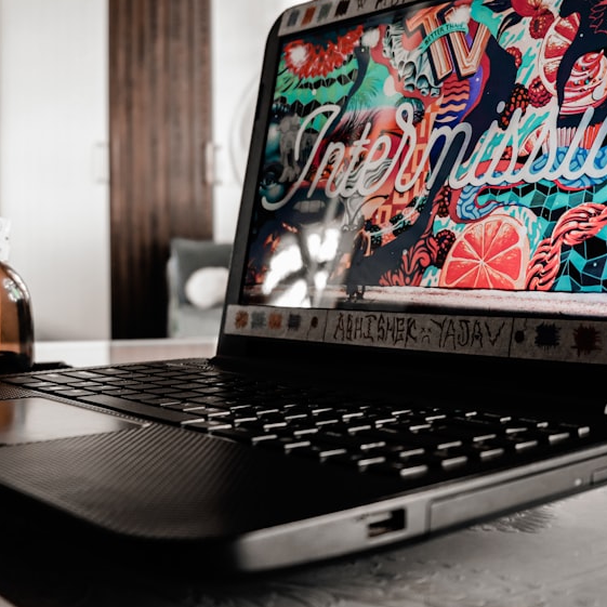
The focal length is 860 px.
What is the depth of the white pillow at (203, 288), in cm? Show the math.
Edge pixels: (184, 288), (226, 288)
Real size: about 17.8 cm
Apparent size = 226 - 184 = 42 px
Depth = focal length * real size / apparent size = 860 * 17.8 / 42 = 364.5 cm
